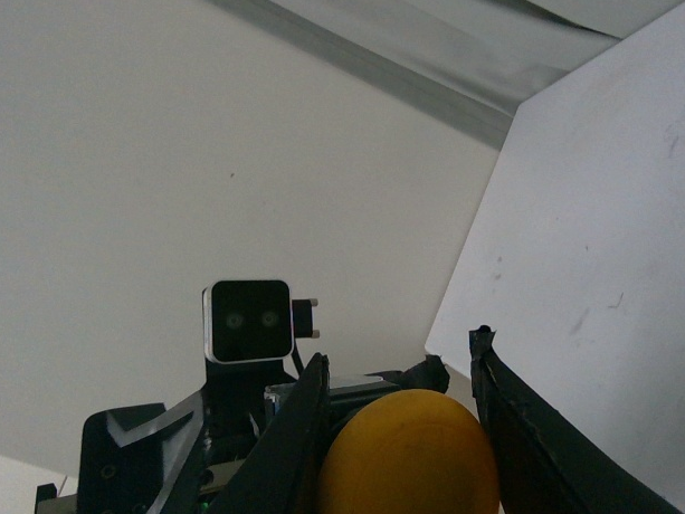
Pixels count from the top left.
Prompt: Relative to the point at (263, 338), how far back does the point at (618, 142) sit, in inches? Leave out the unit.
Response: 11.2

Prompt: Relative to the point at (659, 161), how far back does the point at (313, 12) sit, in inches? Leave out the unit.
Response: 11.8

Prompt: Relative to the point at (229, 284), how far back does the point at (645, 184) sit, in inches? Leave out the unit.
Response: 8.5

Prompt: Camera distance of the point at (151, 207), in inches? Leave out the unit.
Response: 29.2

